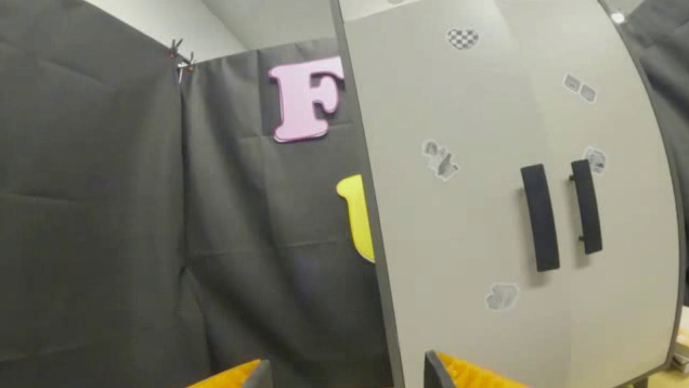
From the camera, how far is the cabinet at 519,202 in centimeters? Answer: 43.8
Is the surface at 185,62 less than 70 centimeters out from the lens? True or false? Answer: False.
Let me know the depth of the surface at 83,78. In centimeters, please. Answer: 75.2
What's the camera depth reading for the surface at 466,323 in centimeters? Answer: 44.6
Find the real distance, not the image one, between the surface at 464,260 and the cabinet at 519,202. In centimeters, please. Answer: 12.1
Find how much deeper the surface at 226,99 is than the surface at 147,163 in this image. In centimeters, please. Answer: 22.2
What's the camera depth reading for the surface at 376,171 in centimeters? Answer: 51.0
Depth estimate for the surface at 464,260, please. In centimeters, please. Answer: 45.7
